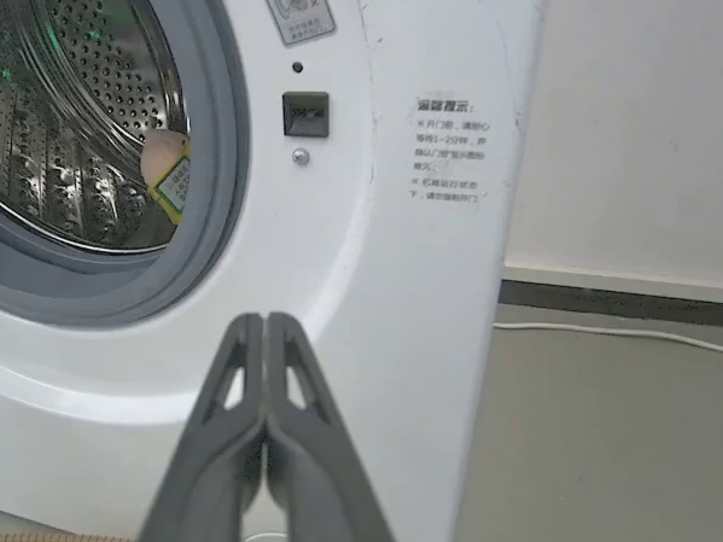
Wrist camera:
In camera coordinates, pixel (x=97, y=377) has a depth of 43.7cm.
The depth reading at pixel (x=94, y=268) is 46.4cm.
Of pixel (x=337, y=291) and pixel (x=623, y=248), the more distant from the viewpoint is pixel (x=623, y=248).
